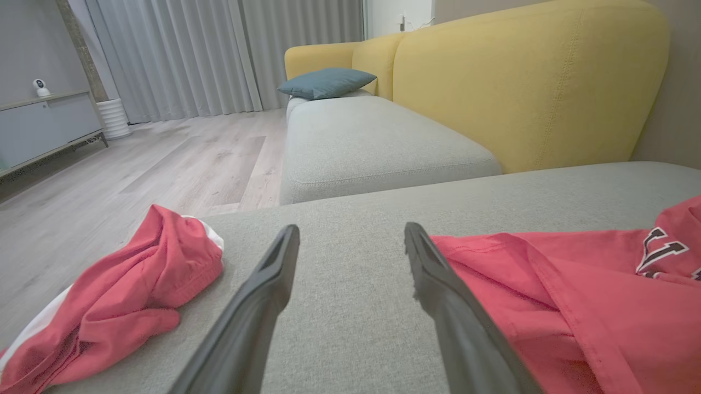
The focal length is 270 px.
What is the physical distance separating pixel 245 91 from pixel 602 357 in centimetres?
390.4

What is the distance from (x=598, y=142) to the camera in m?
0.606

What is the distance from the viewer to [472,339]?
0.199 feet

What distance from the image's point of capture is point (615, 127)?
59.4 cm

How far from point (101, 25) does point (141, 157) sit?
7.112 feet

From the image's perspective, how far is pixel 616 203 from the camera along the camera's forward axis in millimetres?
358

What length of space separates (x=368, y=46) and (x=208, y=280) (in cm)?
215.4

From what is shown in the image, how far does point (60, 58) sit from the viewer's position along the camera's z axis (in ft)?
7.417

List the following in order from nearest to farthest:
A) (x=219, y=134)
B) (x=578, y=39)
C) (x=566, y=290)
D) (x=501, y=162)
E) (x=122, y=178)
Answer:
1. (x=566, y=290)
2. (x=578, y=39)
3. (x=501, y=162)
4. (x=122, y=178)
5. (x=219, y=134)

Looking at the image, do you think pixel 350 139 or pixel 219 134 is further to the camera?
pixel 219 134

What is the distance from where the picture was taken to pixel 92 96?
7.476 ft

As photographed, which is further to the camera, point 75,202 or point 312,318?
point 75,202

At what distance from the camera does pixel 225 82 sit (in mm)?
3299

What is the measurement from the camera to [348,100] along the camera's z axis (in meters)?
1.410

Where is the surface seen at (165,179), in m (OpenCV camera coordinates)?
(-1.125, -0.181, 1.596)

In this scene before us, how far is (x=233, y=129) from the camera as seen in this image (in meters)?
2.655

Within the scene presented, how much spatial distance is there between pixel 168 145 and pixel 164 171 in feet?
2.392

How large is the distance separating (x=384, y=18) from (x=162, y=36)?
2.550 m

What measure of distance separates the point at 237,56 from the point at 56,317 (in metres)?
3.743

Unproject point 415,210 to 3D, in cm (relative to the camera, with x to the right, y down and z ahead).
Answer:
(9.3, 0.2, 38.3)

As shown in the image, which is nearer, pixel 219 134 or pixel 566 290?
pixel 566 290

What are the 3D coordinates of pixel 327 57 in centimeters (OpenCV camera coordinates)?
(-22.8, -148.3, 258.4)

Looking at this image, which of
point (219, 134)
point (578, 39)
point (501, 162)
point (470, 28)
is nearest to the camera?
point (578, 39)
